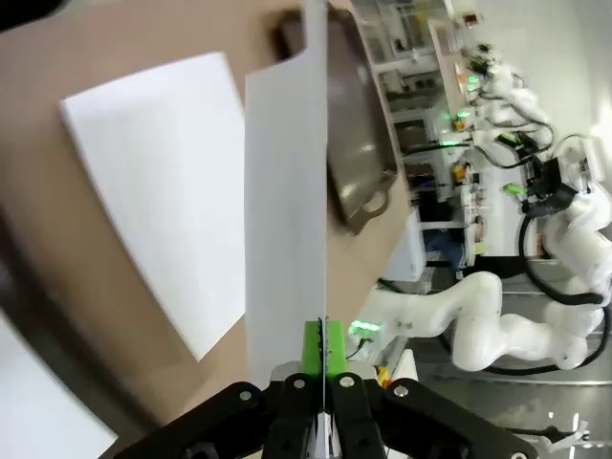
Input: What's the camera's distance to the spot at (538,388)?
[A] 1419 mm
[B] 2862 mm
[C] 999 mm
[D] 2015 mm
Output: [B]
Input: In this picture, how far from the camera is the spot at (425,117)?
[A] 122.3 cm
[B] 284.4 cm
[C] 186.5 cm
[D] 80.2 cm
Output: [C]
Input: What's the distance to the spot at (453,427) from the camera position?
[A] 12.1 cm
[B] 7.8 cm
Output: [B]
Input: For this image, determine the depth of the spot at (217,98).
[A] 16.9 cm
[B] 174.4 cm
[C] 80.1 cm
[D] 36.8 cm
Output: [D]
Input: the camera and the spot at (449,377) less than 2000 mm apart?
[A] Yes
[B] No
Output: [B]
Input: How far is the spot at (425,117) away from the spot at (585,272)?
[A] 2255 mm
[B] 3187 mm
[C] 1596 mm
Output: [C]
